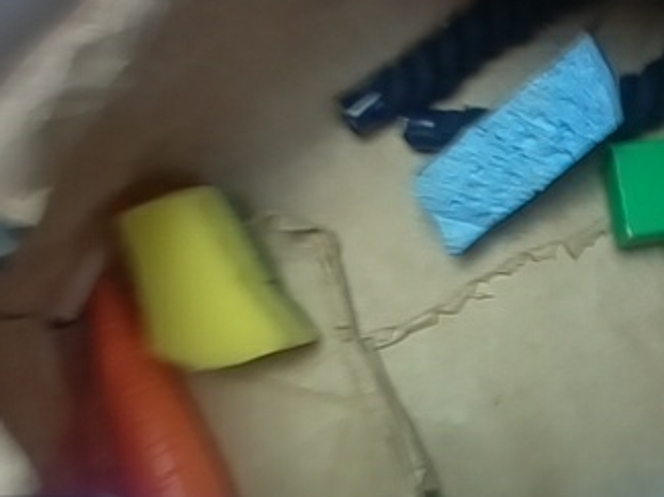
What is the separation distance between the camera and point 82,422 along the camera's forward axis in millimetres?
224

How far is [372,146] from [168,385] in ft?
0.34

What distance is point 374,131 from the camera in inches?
9.11

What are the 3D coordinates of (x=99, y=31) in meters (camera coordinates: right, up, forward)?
(-0.051, 0.047, 0.153)

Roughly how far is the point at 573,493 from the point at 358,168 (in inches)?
5.00

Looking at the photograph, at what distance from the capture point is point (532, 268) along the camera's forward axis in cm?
21.6

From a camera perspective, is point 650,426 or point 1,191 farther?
point 650,426

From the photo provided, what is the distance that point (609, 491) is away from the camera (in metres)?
0.20

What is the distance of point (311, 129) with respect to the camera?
0.760 feet

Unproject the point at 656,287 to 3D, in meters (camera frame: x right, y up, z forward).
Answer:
(0.103, -0.012, 0.205)

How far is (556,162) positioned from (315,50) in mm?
84

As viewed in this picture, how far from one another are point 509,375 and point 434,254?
0.153 feet

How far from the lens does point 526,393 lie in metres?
0.21

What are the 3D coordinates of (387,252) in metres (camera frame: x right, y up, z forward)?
(0.018, -0.001, 0.227)

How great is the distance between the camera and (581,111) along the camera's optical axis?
179mm

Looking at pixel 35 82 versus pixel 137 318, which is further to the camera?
pixel 137 318

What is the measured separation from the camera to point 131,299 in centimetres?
22.8

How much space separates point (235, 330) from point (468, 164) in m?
0.09

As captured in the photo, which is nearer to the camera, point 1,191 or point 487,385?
point 1,191

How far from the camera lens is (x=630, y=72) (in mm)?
201

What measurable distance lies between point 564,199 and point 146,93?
0.432ft
